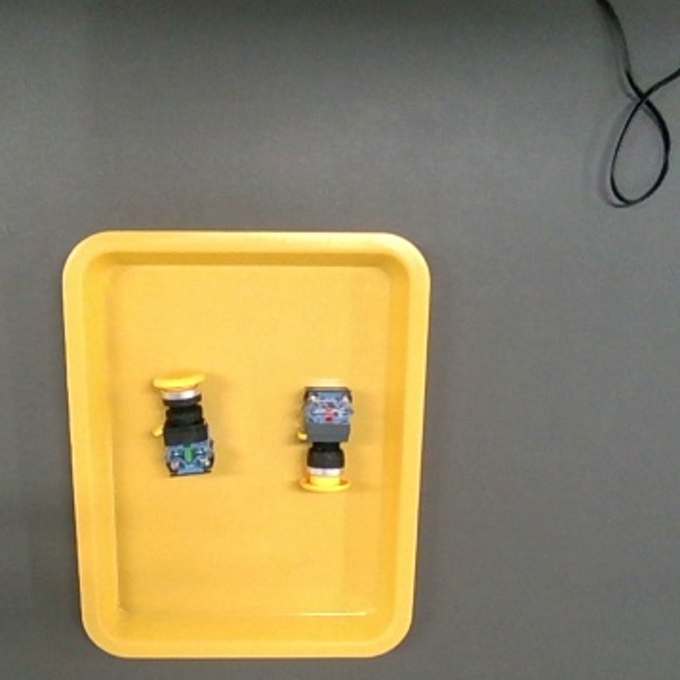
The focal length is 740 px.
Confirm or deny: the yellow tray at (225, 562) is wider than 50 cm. No.
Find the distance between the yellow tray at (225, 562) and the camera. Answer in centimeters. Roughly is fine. 61 cm.
